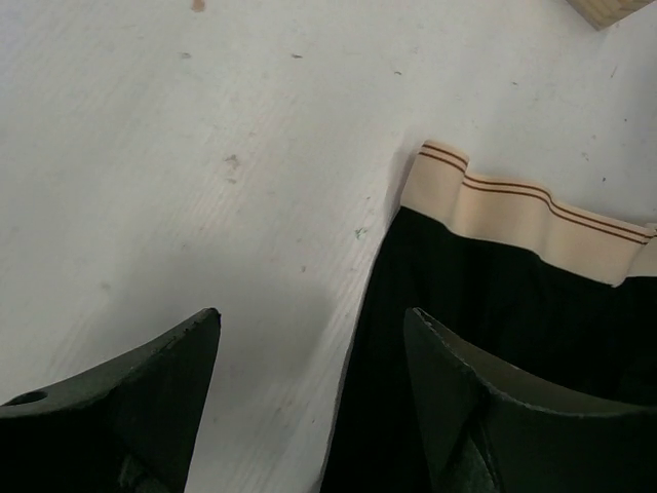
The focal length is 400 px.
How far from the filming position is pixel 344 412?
0.187 metres

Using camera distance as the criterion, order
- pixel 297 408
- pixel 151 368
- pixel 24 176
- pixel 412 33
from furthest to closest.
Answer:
pixel 412 33
pixel 297 408
pixel 24 176
pixel 151 368

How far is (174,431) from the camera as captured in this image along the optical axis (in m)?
0.102

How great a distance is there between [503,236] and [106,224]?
0.631ft

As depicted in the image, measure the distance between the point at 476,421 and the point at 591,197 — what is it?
0.224 metres

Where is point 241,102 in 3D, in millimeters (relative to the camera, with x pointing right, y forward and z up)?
(-43, 181, 67)

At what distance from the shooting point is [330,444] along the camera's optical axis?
0.188 metres

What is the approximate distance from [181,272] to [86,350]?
0.047 metres

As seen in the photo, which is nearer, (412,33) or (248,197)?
(248,197)

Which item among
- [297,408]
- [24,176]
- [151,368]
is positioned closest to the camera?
[151,368]

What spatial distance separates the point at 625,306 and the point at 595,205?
6.3cm

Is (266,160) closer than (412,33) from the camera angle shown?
Yes

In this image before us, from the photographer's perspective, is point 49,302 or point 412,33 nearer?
point 49,302

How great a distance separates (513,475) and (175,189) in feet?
0.518

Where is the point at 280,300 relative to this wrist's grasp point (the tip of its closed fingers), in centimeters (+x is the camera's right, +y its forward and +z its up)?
(-1.7, 3.5, 0.1)

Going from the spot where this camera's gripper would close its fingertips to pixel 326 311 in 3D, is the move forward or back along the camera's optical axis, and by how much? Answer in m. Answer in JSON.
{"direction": "forward", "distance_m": 0.042}

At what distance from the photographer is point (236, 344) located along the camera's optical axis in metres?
0.177

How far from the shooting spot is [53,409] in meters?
0.062

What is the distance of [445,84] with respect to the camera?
0.216 m

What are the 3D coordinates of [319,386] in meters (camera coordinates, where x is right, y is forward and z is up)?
(-0.007, 0.188, -0.064)

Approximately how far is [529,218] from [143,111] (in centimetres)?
19.5

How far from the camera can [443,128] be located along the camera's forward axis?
21.5 cm

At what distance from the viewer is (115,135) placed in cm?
16.4

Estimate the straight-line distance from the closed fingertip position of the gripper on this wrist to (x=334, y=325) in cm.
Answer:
4.5

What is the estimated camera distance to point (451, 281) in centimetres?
20.7

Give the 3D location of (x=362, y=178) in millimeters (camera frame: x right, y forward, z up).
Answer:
(14, 198, 35)

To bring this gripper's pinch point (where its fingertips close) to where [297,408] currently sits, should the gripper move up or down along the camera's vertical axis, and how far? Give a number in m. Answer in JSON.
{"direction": "down", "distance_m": 0.049}
